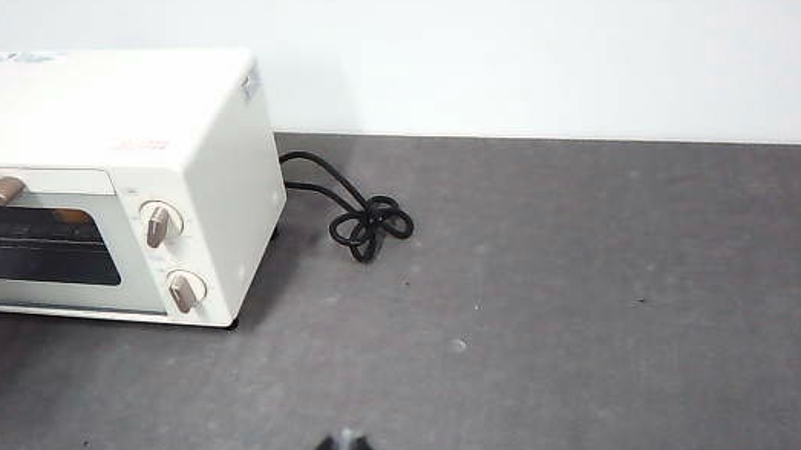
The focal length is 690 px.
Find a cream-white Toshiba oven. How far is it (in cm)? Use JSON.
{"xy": [103, 184], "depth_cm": 56.1}
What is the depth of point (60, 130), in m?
0.600
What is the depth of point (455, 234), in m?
0.772
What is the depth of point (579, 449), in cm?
56.0
